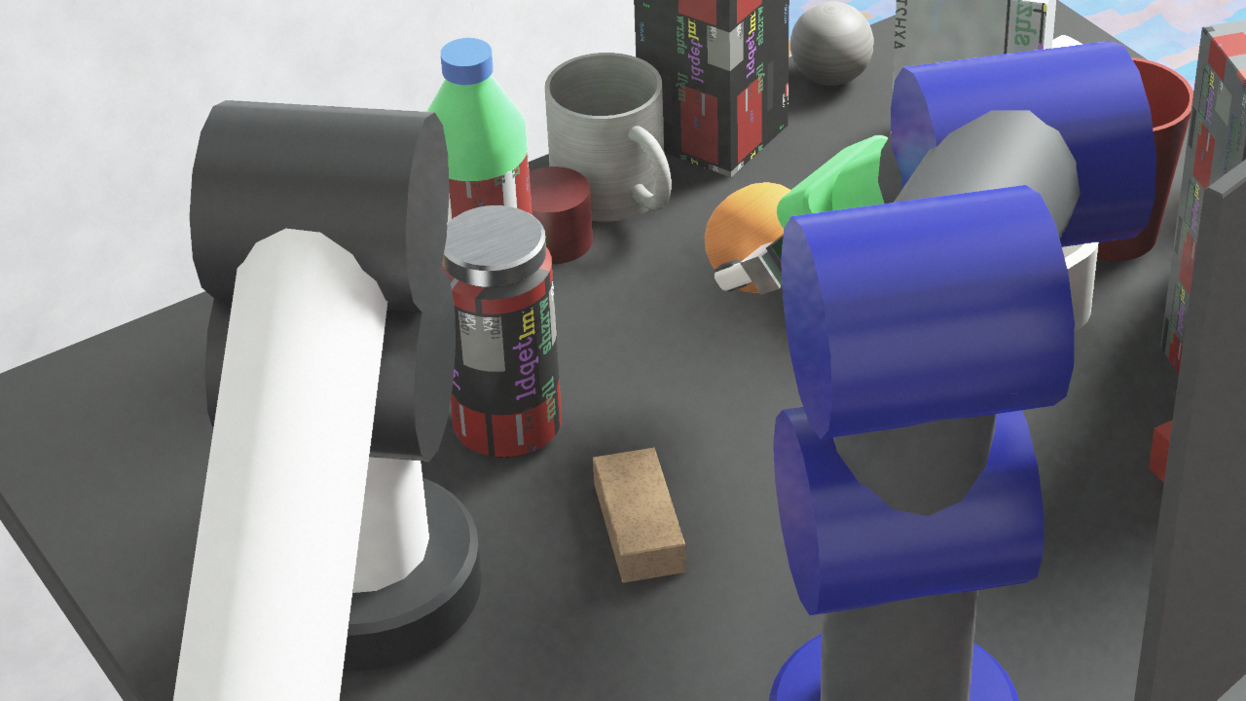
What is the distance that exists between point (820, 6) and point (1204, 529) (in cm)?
75.9

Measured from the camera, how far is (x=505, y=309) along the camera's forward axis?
1417 millimetres

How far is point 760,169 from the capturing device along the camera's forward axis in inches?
66.98

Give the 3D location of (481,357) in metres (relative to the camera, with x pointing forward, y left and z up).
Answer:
(1.440, 0.079, -0.004)

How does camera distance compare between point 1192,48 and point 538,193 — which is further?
point 1192,48

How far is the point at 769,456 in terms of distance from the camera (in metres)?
1.488

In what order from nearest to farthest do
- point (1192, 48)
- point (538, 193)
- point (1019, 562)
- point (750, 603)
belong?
point (1019, 562) → point (750, 603) → point (538, 193) → point (1192, 48)

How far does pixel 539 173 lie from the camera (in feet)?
5.370

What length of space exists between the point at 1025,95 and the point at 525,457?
1.358 ft

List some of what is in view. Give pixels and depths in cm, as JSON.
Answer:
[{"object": "jar", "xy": [502, 332], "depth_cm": 142.7}, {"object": "cylinder", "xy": [563, 211], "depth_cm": 160.7}]

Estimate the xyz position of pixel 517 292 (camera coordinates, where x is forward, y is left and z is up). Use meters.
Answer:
(1.414, 0.058, 0.032)

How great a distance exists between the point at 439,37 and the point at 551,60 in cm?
11.6

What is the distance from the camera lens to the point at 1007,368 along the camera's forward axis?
107.9cm

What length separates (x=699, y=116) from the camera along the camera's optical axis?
66.14 inches

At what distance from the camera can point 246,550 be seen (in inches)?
45.62

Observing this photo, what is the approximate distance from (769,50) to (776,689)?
52.1 cm

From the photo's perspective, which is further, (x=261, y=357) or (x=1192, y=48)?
(x=1192, y=48)

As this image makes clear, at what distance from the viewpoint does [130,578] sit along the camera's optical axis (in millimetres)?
1429
